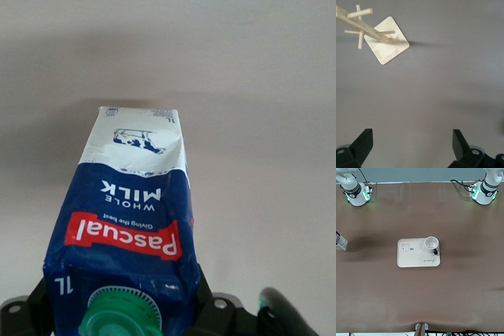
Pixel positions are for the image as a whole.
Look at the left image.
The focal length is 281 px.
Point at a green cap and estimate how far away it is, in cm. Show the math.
Position in the image: (121, 319)
Edges: (84, 315), (159, 315)
Apparent span = 159 - 84 = 75 px
Real span: about 3.0 cm
Depth = focal length * real span / apparent span = 281 * 3.0 / 75 = 11.2 cm
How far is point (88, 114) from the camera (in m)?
0.356
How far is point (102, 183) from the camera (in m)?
0.162
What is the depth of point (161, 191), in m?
0.163
